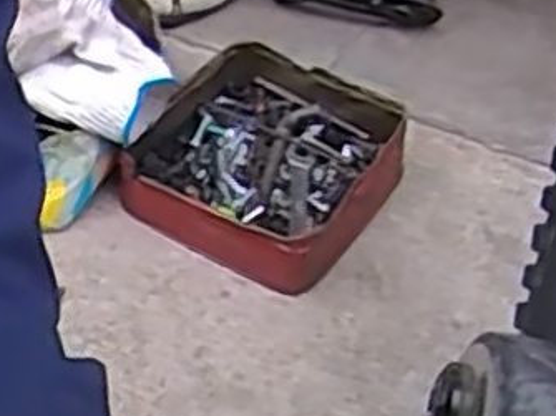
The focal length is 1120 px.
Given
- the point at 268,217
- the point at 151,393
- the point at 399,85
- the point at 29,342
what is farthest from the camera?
the point at 399,85

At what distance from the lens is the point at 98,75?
74.4 cm

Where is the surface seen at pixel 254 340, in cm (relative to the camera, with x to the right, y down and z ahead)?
(-1.5, 8.4, 71.1)

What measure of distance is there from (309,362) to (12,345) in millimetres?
407

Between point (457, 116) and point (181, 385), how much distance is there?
12.23 inches

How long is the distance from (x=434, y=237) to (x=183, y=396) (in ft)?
0.689

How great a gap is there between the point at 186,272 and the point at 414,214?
6.44 inches

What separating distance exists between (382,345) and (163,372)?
13.7 centimetres

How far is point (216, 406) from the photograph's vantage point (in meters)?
0.675

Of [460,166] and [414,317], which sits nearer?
[414,317]

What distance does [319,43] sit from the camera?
93.8cm

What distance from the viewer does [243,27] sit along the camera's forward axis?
95.7 cm

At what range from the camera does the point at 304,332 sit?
71.6cm

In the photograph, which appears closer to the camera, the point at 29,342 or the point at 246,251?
the point at 29,342

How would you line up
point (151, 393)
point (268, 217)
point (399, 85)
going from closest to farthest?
point (151, 393) → point (268, 217) → point (399, 85)

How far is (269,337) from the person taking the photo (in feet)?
2.334

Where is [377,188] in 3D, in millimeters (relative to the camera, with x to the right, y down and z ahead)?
(65, -13, 769)

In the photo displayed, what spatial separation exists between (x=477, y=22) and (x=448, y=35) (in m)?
0.034

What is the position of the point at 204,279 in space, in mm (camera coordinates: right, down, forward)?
(-49, 48, 749)

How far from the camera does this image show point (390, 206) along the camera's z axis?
0.800 m

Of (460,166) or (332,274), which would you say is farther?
(460,166)

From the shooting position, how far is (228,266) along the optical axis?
746mm

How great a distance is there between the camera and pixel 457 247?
0.768 m
